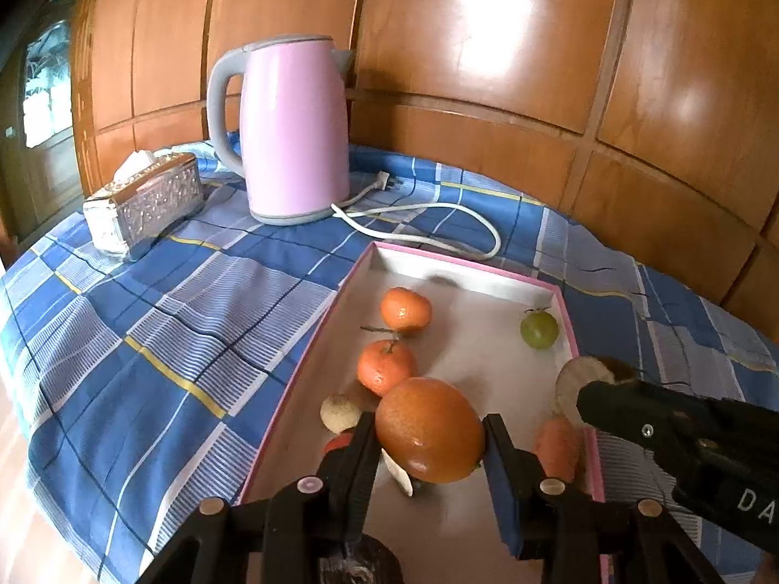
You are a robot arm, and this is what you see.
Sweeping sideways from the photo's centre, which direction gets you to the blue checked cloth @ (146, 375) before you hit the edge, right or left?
left
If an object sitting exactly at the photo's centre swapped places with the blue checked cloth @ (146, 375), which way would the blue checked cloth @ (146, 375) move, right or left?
right
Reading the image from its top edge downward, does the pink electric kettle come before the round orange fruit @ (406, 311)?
yes
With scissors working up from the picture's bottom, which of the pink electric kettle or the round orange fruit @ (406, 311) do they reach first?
the round orange fruit
